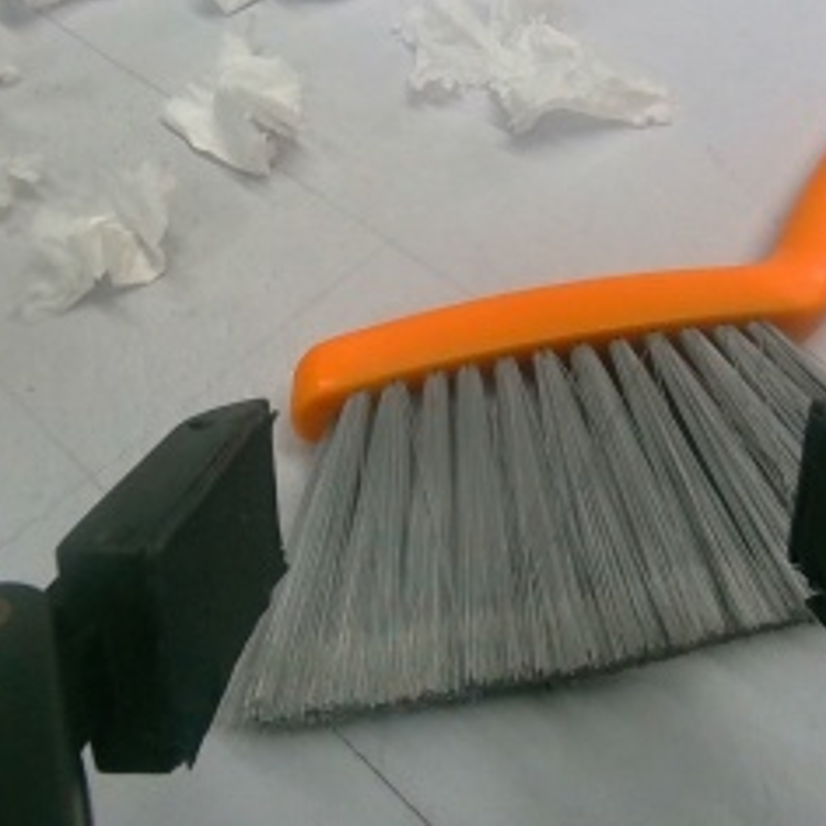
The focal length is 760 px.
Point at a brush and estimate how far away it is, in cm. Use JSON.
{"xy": [537, 537], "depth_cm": 13.7}
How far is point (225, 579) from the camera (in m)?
0.080
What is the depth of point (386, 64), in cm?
23.9
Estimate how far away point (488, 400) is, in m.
0.154
